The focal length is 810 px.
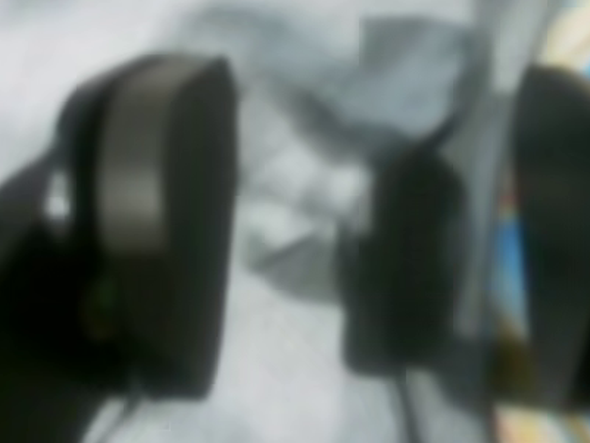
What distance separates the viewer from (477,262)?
0.603 feet

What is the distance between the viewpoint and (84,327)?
93 mm

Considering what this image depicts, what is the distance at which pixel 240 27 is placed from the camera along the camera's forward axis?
18.8cm

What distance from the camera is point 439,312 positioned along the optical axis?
188 millimetres

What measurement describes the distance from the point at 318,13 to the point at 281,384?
8.9 cm

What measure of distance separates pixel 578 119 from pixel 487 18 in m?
0.09

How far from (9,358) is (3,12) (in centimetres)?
14.4

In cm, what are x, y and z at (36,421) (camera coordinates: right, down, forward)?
(-2.6, 2.0, 8.5)

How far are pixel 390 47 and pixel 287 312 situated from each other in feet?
0.22

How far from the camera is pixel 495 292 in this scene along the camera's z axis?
18.4 cm

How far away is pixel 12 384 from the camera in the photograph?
0.264 feet

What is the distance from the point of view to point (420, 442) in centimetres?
19.4

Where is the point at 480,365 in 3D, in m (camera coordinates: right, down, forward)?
(0.043, 0.033, 0.187)

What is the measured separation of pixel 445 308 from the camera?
0.19 metres

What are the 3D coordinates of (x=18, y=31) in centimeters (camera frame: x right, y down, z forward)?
(-6.7, -4.7, 20.1)

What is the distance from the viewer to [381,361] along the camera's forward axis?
0.633 feet
